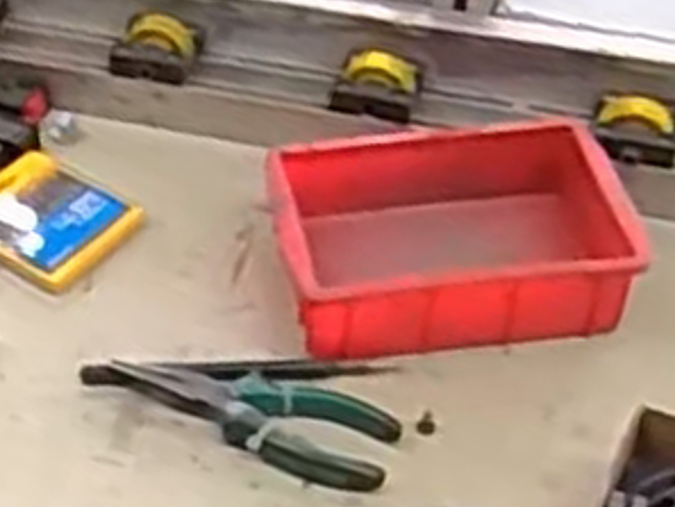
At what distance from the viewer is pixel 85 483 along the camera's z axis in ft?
2.661

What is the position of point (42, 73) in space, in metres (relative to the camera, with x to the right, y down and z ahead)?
(-0.200, -0.122, 1.038)

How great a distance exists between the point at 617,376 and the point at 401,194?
0.557 feet

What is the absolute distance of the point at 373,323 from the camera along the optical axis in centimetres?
87.2

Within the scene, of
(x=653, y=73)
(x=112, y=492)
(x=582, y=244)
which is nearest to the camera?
(x=112, y=492)

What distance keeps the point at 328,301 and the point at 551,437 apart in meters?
0.138

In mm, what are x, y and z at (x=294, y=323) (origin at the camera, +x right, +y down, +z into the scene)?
(-25, 40, 897)

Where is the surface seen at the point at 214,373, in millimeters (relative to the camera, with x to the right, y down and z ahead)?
(-68, 67, 859)

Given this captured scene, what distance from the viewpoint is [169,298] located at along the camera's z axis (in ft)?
2.986

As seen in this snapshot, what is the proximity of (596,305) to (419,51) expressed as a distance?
22.6cm

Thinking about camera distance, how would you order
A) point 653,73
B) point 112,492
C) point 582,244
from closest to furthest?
point 112,492, point 582,244, point 653,73

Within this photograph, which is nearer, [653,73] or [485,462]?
[485,462]

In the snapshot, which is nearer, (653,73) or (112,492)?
(112,492)

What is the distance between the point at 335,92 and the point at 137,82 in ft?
0.433

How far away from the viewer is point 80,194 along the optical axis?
0.961 metres

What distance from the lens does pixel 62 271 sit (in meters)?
0.920

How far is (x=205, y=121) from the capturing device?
1031 mm

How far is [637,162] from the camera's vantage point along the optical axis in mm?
971

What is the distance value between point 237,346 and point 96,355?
0.263 feet

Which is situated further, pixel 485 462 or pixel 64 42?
pixel 64 42

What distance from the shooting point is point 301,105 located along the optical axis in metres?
1.021

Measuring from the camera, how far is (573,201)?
955 mm

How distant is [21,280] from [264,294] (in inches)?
5.79
